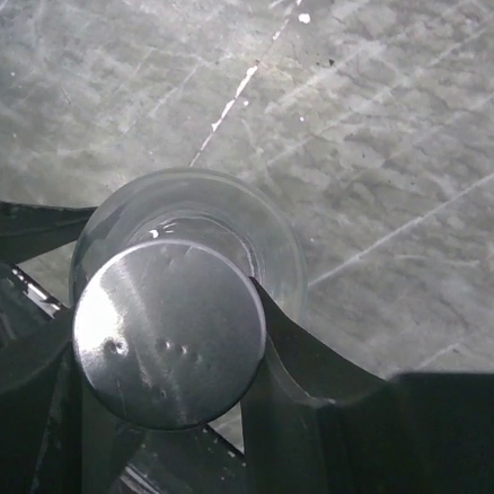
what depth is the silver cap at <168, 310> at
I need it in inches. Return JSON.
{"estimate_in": 3.3}
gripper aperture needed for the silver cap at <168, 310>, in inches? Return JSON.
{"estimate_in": 1.3}
